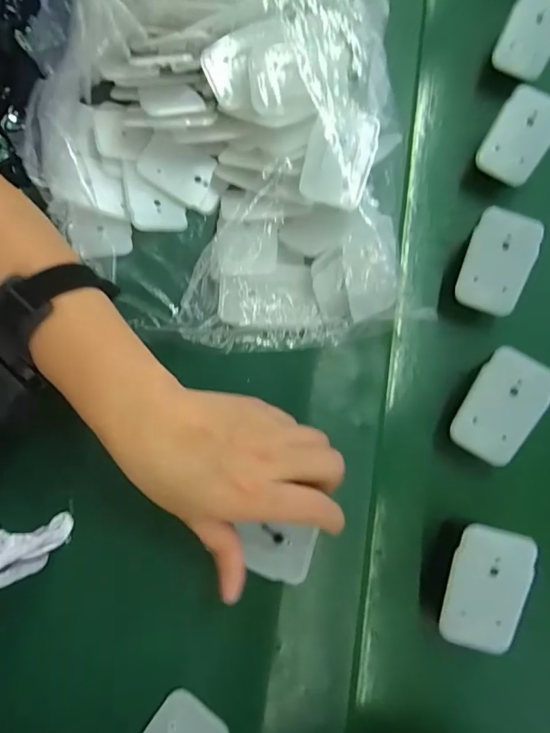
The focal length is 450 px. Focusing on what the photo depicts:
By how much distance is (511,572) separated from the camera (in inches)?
10.78

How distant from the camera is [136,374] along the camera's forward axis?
0.25 meters

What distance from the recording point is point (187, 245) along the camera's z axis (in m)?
0.34

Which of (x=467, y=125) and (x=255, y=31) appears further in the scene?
(x=467, y=125)

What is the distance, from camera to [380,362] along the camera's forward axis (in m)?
0.32

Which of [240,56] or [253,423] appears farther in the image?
[240,56]

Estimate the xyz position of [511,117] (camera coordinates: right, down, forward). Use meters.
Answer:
(0.177, -0.188, 0.338)

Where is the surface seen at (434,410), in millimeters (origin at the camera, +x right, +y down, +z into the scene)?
(117, 31, 346)

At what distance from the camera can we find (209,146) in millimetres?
335

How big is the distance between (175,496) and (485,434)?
0.20 m

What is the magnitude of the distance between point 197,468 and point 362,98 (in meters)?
0.27

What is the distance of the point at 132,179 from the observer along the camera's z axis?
1.083 feet

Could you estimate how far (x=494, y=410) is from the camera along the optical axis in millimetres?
301

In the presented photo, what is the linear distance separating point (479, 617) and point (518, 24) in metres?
0.43

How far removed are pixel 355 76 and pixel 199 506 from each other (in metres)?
0.30

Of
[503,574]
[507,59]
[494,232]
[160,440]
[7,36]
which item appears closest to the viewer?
[160,440]

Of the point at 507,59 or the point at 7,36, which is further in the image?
the point at 7,36

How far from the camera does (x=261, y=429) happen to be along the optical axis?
25.8 cm

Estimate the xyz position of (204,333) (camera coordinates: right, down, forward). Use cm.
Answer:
(-5.0, -2.3, 30.7)

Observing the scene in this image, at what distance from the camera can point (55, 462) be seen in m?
0.29

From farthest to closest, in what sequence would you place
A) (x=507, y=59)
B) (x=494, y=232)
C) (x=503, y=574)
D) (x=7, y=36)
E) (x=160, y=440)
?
(x=7, y=36) → (x=507, y=59) → (x=494, y=232) → (x=503, y=574) → (x=160, y=440)

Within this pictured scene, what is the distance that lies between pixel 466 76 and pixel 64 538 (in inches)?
18.90

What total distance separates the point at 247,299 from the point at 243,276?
0.054 ft
